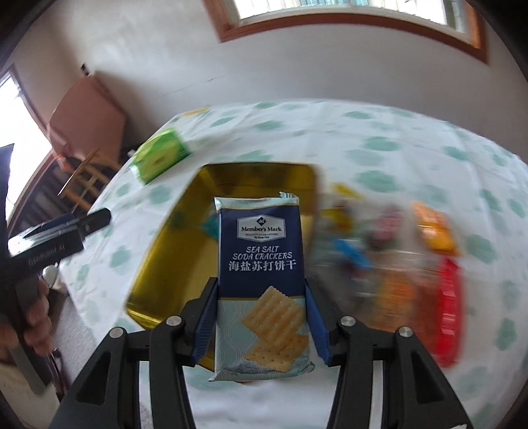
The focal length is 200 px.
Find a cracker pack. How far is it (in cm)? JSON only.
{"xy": [263, 331], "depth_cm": 9.8}
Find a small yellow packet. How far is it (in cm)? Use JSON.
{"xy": [433, 224], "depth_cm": 16.2}
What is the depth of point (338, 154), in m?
0.299
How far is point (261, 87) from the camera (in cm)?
104.9
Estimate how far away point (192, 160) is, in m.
0.404
